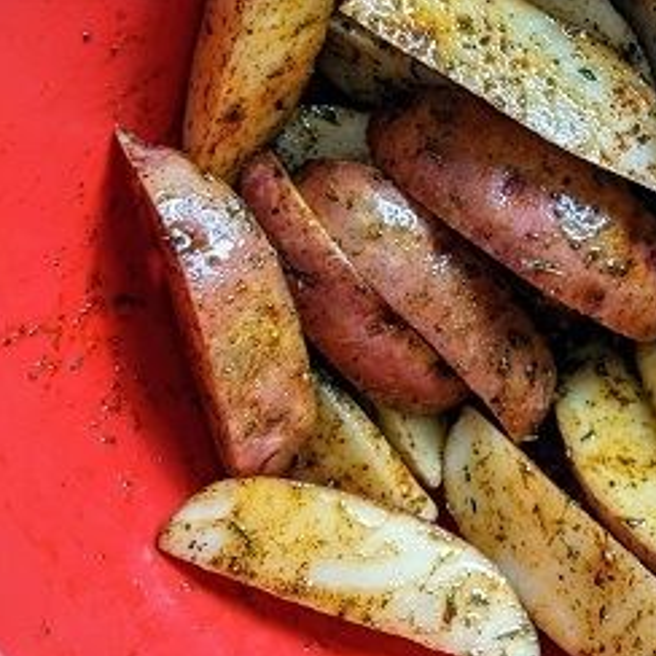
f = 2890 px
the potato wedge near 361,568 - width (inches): 1.1
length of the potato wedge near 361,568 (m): 0.089
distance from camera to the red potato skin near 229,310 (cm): 68.1
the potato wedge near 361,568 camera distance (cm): 68.9
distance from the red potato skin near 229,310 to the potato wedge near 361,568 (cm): 7.0
